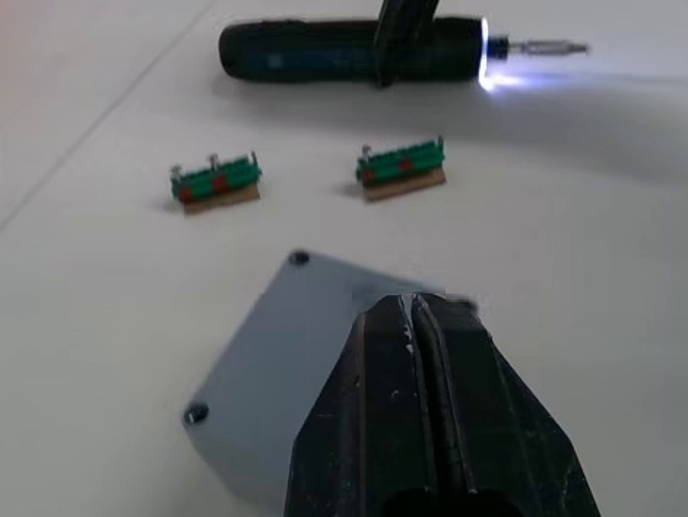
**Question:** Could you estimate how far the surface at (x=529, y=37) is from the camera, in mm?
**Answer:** That's 407 millimetres.

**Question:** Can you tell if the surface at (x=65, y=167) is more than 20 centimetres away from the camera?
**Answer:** yes

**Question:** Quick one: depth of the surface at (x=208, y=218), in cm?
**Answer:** That's 31.2 centimetres.

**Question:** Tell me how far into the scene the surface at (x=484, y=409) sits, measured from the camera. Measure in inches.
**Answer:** I'd say 2.5 inches.

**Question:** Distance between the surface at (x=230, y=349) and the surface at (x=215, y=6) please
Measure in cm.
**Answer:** My estimate is 39.1 centimetres.

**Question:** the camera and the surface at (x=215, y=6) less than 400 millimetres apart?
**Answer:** no

